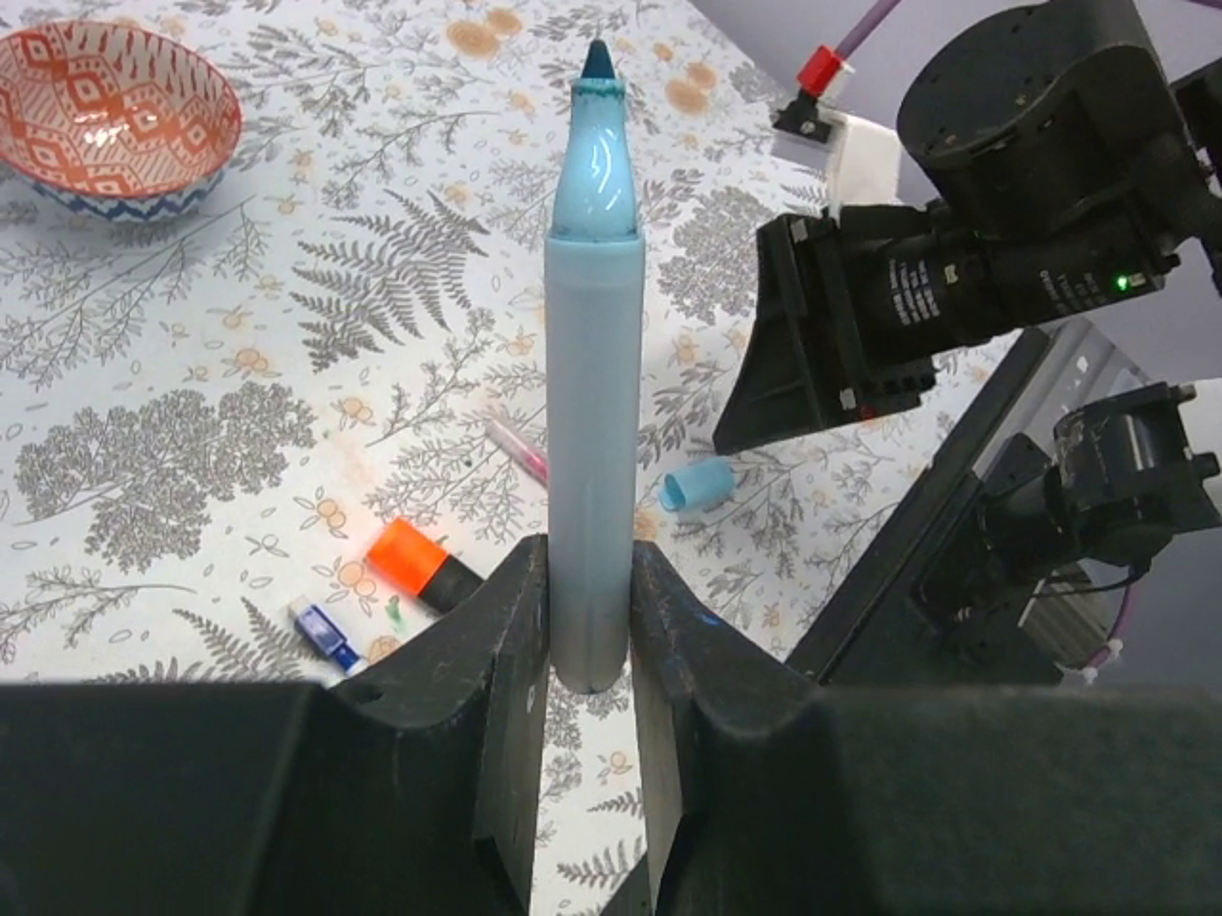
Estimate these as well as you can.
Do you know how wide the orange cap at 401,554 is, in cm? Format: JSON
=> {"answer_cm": 3.3}
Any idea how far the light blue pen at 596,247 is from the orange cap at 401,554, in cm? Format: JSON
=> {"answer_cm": 29.0}
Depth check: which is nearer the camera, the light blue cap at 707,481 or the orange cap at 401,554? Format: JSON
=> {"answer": "orange cap"}
